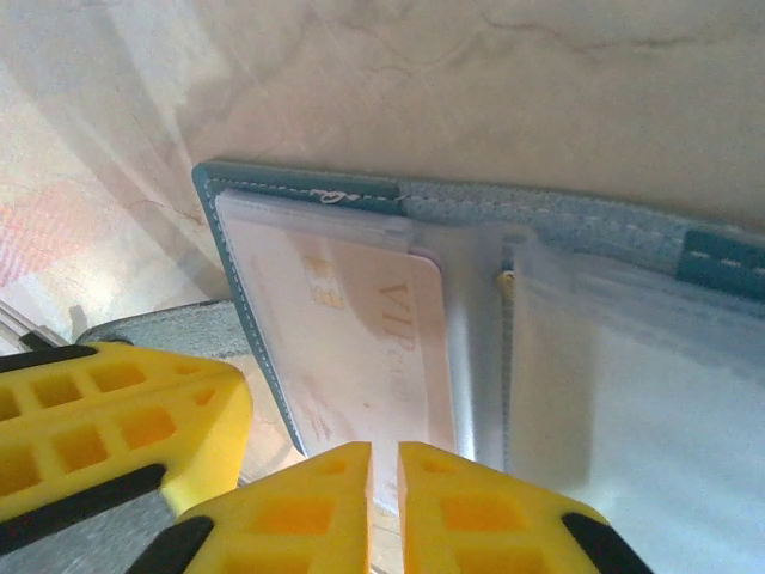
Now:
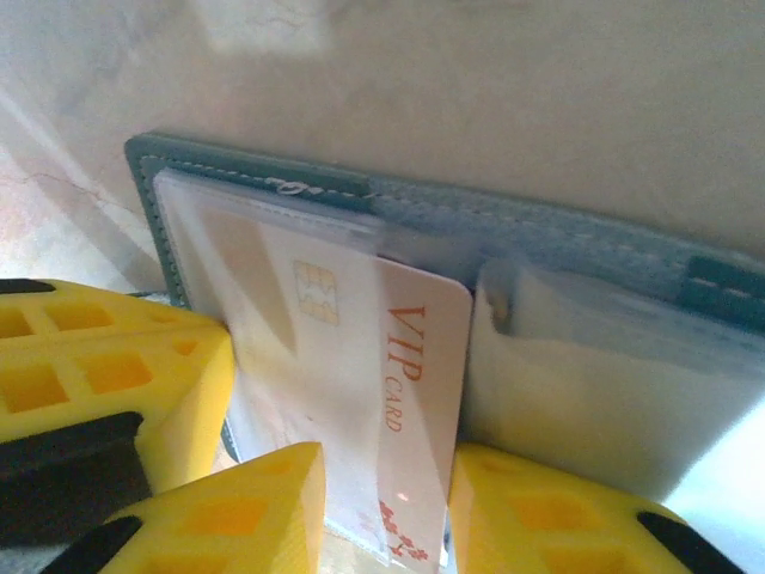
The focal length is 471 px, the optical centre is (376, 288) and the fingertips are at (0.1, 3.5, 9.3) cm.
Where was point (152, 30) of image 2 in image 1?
[266, 76]
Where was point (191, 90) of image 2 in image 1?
[300, 128]
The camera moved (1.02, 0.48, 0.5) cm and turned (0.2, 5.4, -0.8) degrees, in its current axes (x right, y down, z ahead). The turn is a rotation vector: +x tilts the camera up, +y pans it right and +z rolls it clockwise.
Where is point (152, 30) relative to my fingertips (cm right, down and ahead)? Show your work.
Match in image 1: (266, 76)
Lens distortion: small
With the camera's turn undone = (266, 76) rotated by (-0.2, -5.4, 0.8) degrees = (221, 70)
Disparity in x = 221 - 152 = 69 px
Pixels from centre = 221 - 376 = -155 px
Depth = (focal length * move right - pixels from centre * move ahead) / disparity = (471 * 1.02 - (-155) * 0.5) / 69 = (480.42 - (-77.5)) / 69 = 557.92 / 69 = 8.1 cm
Right of the camera = (x - centre x) * depth / focal length = (152 - 376) * 8.1 / 471 = -3.9 cm
Down from the camera = (y - centre y) * depth / focal length = (30 - 288) * 8.1 / 471 = -4.4 cm
From the fingertips = (right, down, depth) - fingertips = (-3.9, -4.4, 8.1) - (0.1, 3.5, 9.3) = (-4.0, -7.9, -1.2) cm
Between the fingers? no
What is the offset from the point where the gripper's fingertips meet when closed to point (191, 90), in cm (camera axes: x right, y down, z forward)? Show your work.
Match in image 1: (300, 128)
Lens distortion: small
With the camera's turn undone = (300, 128) rotated by (-0.2, -5.4, 0.8) degrees = (256, 125)
Disparity in x = 256 - 191 = 65 px
Pixels from centre = 256 - 376 = -120 px
Depth = (focal length * move right - pixels from centre * move ahead) / disparity = (471 * 1.02 - (-120) * 0.5) / 65 = (480.42 - (-60)) / 65 = 540.42 / 65 = 8.3 cm
Right of the camera = (x - centre x) * depth / focal length = (191 - 376) * 8.3 / 471 = -3.3 cm
Down from the camera = (y - centre y) * depth / focal length = (90 - 288) * 8.3 / 471 = -3.5 cm
From the fingertips = (right, down, depth) - fingertips = (-3.3, -3.5, 8.3) - (0.1, 3.5, 9.3) = (-3.4, -7.0, -1.0) cm
Between the fingers? no
